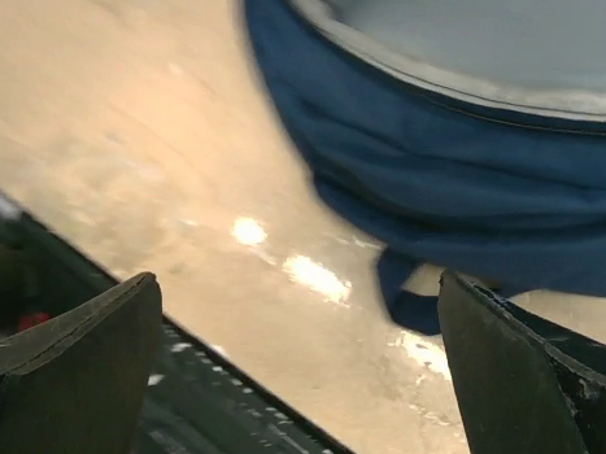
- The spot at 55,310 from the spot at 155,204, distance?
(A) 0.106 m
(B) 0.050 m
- A
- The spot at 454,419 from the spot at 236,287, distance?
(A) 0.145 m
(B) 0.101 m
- A
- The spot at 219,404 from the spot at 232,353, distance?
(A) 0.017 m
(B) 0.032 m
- B
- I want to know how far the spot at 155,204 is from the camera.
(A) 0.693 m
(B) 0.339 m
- B
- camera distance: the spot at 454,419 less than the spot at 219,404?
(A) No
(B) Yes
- B
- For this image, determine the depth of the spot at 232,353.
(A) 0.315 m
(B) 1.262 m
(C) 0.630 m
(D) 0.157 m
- A
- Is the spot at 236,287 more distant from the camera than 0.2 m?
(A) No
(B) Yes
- B
